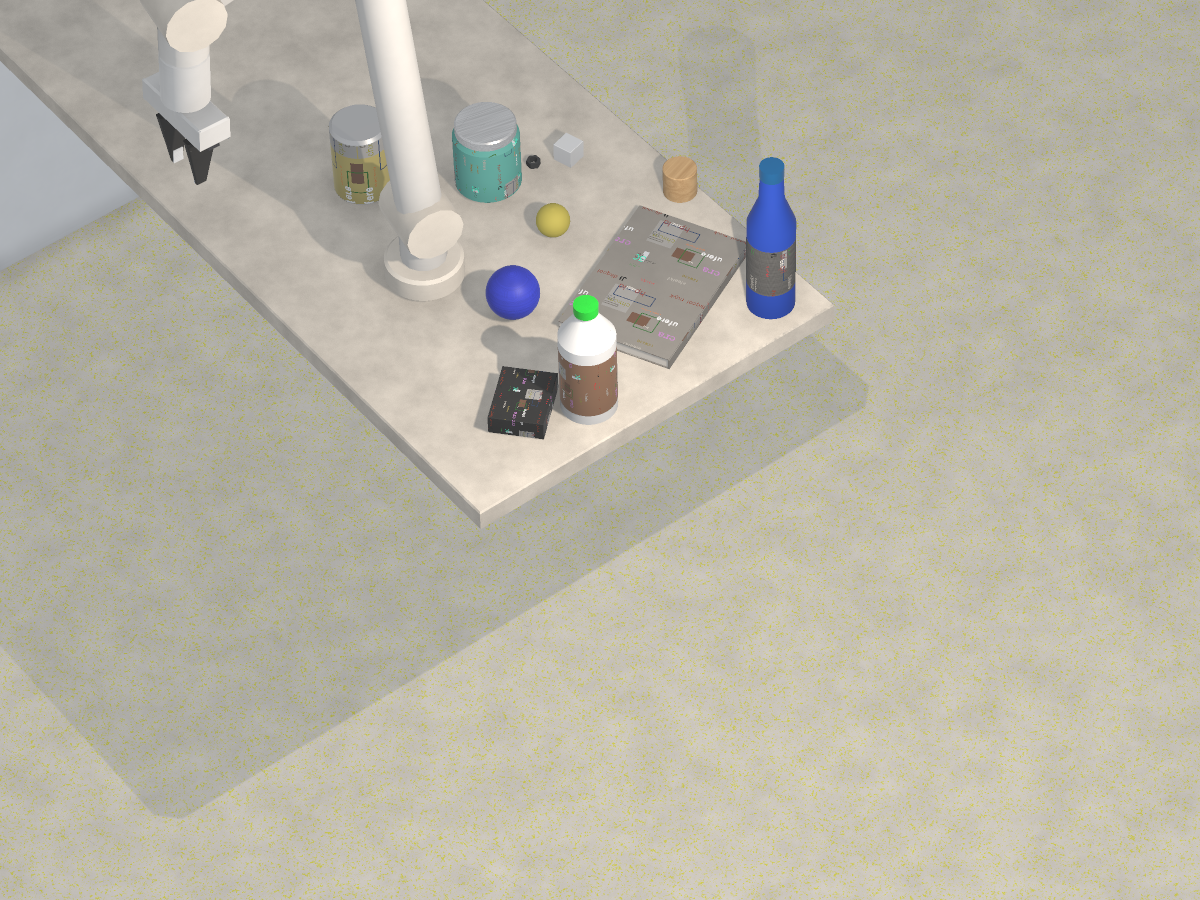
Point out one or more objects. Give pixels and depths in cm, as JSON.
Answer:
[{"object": "box", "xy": [522, 402], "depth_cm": 541.5}]

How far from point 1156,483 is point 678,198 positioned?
3.119 feet

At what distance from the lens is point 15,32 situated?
591.4 cm

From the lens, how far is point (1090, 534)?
618.1 centimetres

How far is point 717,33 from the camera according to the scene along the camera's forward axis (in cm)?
687.4

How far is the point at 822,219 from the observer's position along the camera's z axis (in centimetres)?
660.1

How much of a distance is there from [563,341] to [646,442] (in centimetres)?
98.1

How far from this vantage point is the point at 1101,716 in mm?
5968

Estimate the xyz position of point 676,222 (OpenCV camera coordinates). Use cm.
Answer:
(9.5, -28.2, 562.9)

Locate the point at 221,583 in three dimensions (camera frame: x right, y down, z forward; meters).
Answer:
(-0.513, 0.181, 6.157)

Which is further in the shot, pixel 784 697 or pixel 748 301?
pixel 784 697

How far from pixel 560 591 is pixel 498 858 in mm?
456

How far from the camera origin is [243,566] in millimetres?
6176

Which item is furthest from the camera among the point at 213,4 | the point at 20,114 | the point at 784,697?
the point at 20,114

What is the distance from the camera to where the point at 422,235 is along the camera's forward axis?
5.487m

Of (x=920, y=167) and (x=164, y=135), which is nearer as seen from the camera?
(x=164, y=135)

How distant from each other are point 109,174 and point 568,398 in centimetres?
140.9

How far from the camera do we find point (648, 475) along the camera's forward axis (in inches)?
246.93
